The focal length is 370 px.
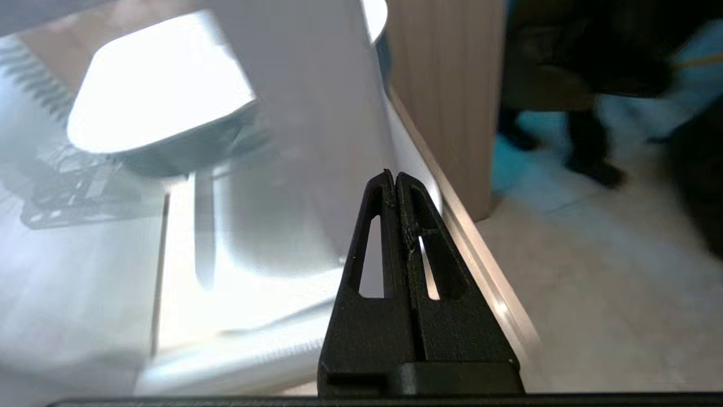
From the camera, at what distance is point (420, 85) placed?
0.95 metres

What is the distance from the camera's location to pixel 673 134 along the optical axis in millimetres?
1496

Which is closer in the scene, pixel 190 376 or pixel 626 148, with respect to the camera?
pixel 190 376

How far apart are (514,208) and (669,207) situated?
21.45 inches

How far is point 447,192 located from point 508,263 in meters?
0.98

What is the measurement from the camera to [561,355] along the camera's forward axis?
1.20 m

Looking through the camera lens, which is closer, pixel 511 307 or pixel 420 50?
pixel 511 307

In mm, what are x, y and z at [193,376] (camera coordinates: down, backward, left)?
(186, -403, 180)

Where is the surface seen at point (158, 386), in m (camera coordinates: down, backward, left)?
(0.196, -0.401, 0.217)

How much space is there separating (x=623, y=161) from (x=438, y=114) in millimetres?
995

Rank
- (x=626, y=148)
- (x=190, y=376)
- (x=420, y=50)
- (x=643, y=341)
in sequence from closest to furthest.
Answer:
(x=190, y=376), (x=420, y=50), (x=643, y=341), (x=626, y=148)

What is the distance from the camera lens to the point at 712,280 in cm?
123.0

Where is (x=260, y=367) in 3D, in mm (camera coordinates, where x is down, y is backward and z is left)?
(173, -396, 107)

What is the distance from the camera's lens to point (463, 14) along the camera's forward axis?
840 mm

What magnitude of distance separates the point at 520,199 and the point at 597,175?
315 millimetres

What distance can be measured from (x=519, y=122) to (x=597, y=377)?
3.521ft

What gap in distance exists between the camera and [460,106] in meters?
1.04

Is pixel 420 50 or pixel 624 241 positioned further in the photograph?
pixel 624 241

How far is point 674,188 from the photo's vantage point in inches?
56.04

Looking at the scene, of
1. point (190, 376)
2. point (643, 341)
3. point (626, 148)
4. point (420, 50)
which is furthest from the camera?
point (626, 148)

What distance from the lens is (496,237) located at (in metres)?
1.47

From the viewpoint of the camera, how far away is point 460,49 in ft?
2.97

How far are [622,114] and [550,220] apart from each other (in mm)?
655
